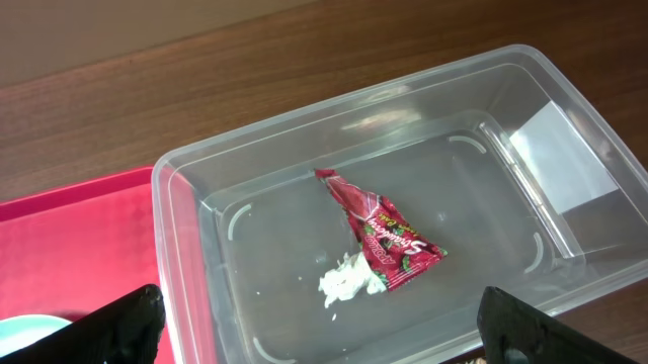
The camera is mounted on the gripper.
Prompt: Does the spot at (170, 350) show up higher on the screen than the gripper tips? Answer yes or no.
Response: No.

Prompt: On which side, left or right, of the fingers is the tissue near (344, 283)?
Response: Going by the photo, right.

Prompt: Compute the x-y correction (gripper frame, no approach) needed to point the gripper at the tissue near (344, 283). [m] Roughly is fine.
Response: The alignment correction needed for the tissue near (344, 283) in the end effector's frame is 0.02 meters to the right and 0.12 meters down.

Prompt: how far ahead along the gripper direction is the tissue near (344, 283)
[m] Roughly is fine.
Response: Around 0.14 meters forward.

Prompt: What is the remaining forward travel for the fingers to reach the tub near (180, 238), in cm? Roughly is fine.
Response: About 12 centimeters along the axis.

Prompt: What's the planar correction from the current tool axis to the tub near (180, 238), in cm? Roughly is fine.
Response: To center the tub near (180, 238) on the tool axis, the gripper moves 10 centimeters to the left and 6 centimeters down.

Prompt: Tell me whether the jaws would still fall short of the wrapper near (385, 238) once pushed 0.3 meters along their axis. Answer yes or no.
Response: no

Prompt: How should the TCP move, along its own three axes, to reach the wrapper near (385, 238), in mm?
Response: Go 51 millimeters to the right, 81 millimeters down and 151 millimeters forward.

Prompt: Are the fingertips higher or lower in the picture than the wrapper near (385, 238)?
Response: In the picture, the fingertips appear lower than the wrapper near (385, 238).

